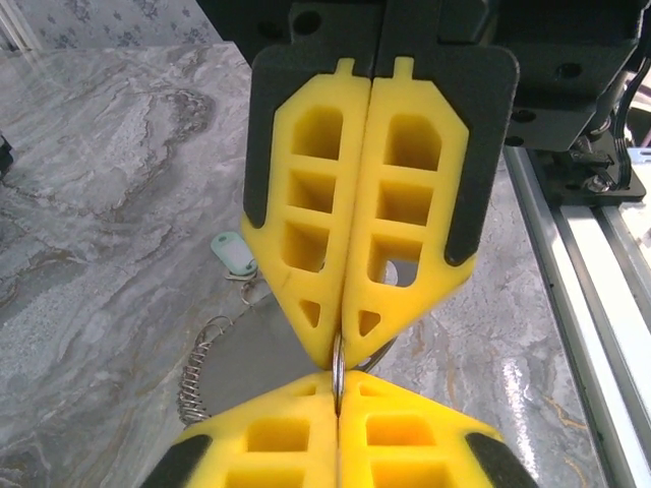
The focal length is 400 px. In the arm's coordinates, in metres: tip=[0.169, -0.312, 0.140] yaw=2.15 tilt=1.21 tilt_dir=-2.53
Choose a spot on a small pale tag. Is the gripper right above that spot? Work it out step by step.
Small pale tag: pixel (234, 254)
Where the gripper would land: (336, 394)
Gap right in the picture ≈ -0.082 m
Gap up in the picture ≈ 0.155 m
Picture right, in the arm's axes = (cos(yaw), sin(yaw)) = (cos(2.15), sin(2.15)) = (-0.547, 0.837)
Picture up, in the arm's axes = (-sin(yaw), cos(yaw)) = (-0.837, -0.547)
Move = gap right × picture right + gap up × picture up = -0.082 × (-0.547, 0.837) + 0.155 × (-0.837, -0.547) = (-0.085, -0.153) m
Goal = tip + move = (0.169, -0.312) + (-0.085, -0.153) = (0.084, -0.465) m
Length of the move = √((-0.085)² + (-0.153)²) = 0.175 m
Lined up (within 0.02 m)? 0.175 ≥ 0.02, so no
